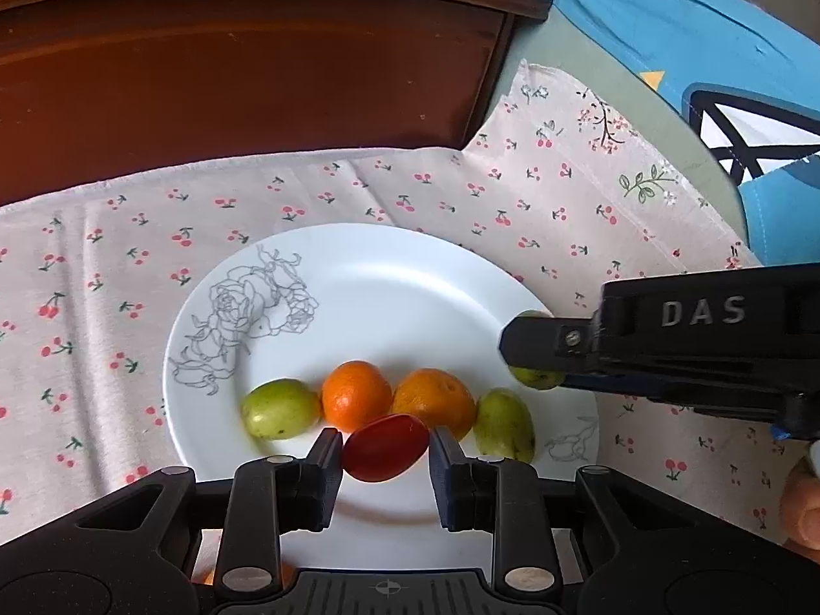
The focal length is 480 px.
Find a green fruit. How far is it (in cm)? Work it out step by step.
Location: (280, 407)
Opposite edges: (241, 419), (319, 400)
Size in pixels = √((319 - 241)² + (419 - 400)²) = 80 px
True size ≈ 3.2 cm
Distance = focal length × true size / size in pixels = 480 × 3.2 / 80 = 19.2 cm
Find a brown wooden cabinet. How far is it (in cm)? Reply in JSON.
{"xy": [194, 83], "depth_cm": 26.0}
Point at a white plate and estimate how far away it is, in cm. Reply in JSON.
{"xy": [389, 290], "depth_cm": 26.7}
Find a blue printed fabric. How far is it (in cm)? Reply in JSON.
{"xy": [713, 57], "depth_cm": 22.1}
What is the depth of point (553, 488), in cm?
9.5
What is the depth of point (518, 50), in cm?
35.9
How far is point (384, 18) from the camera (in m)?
0.285
